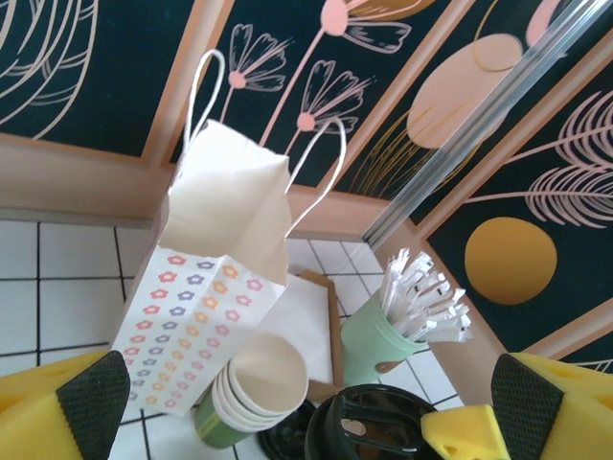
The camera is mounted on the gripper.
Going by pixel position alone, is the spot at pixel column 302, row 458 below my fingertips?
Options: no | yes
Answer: yes
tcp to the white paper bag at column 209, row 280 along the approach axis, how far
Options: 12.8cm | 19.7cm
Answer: 19.7cm
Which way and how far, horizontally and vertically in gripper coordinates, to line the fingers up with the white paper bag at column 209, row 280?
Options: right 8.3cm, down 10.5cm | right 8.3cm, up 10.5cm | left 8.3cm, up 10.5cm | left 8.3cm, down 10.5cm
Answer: left 8.3cm, down 10.5cm
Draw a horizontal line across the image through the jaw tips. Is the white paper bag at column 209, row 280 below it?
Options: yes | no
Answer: no
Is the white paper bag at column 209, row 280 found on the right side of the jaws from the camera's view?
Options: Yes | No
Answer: No
